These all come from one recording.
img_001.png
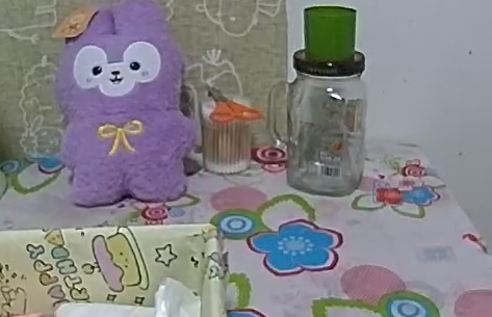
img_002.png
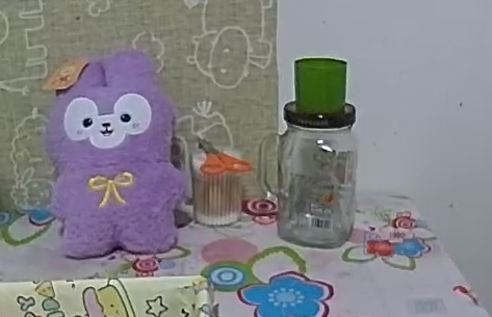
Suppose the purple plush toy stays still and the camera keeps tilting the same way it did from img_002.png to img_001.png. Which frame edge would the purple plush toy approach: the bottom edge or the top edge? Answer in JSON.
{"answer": "the top edge"}
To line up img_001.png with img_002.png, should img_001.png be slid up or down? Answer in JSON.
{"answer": "down"}
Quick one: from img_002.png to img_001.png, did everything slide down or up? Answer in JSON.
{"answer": "up"}
